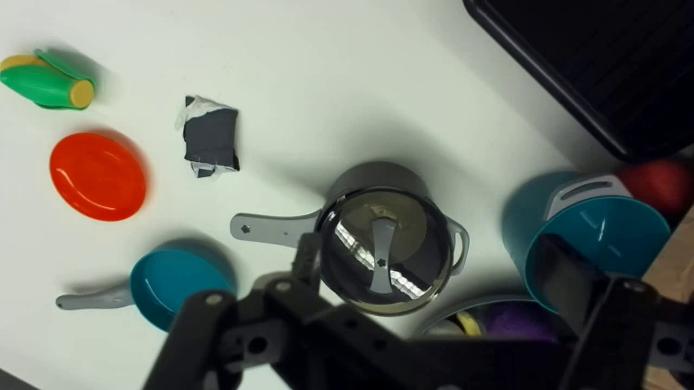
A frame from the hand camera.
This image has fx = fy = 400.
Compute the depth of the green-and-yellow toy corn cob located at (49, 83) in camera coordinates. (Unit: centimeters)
33.5 cm.

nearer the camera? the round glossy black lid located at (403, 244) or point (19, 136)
The round glossy black lid located at (403, 244).

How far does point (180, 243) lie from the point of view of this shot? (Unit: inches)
16.9 in.

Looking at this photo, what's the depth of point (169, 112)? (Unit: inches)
15.0 in.

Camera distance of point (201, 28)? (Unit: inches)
13.8 in.

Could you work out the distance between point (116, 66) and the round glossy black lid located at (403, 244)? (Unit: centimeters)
30.8 cm.

